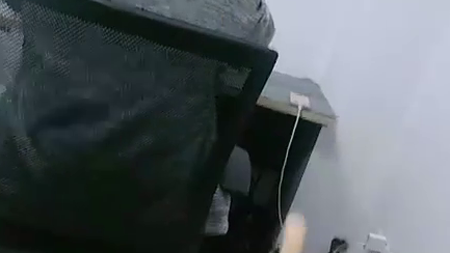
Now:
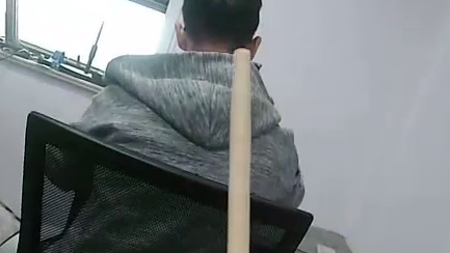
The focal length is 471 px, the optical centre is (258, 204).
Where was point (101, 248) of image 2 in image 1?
[47, 100]
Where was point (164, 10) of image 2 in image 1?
out of view
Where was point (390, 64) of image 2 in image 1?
out of view
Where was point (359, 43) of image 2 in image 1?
out of view
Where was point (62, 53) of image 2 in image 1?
out of view
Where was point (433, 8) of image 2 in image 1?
out of view
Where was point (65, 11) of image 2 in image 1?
out of view
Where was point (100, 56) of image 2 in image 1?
out of view
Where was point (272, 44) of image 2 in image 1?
out of view
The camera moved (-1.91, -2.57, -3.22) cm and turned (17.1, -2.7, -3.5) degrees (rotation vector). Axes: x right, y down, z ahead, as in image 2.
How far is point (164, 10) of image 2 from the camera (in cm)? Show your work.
Same point in image 1: out of view, so can't triangulate
Depth ≈ 211.6 cm
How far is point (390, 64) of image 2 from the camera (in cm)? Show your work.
Same point in image 1: out of view, so can't triangulate
Depth ≈ 186.6 cm
